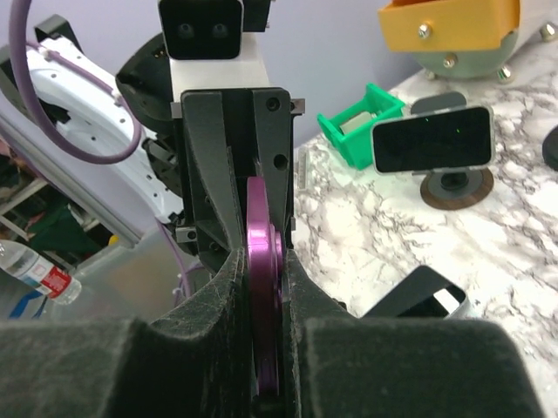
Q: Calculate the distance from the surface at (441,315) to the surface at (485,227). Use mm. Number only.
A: 132
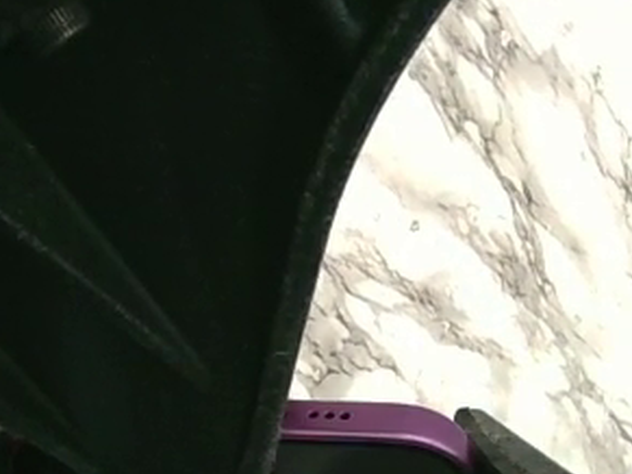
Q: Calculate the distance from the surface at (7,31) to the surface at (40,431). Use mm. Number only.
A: 55
